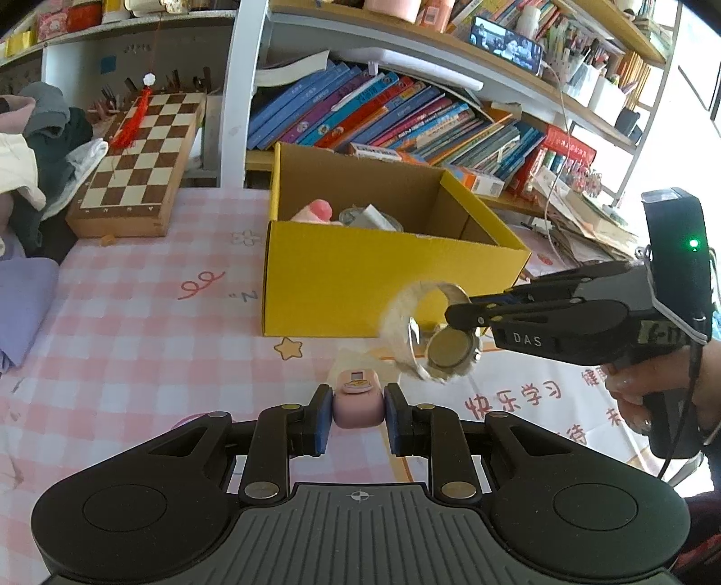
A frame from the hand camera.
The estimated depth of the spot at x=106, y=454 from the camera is 17.5 cm.
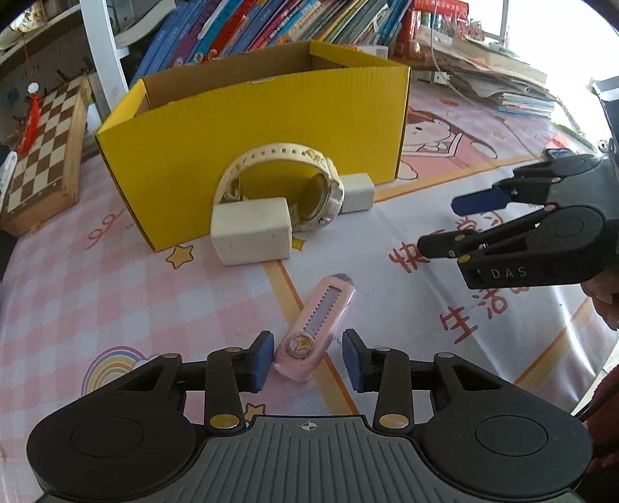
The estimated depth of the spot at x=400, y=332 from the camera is 17.4 cm.
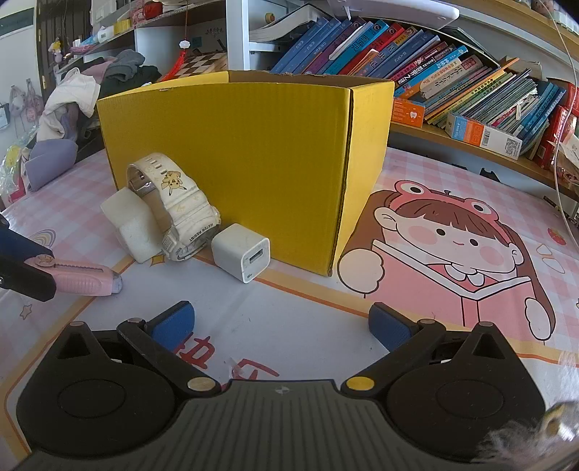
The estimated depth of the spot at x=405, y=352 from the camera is 6.8 cm.
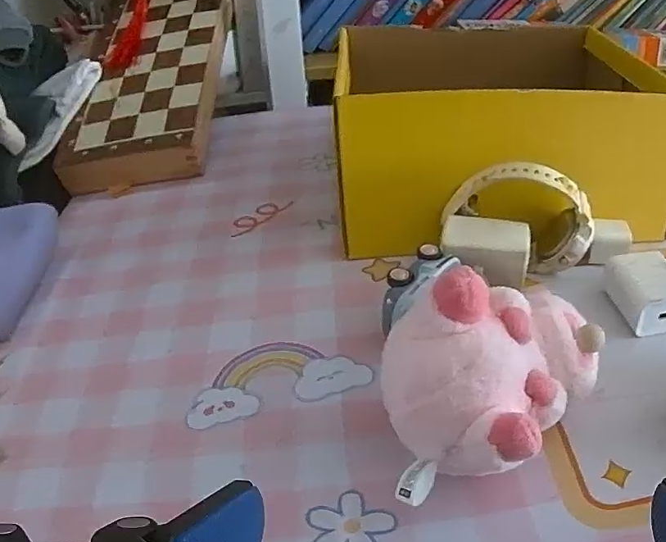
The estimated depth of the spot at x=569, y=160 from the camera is 37.3 cm.
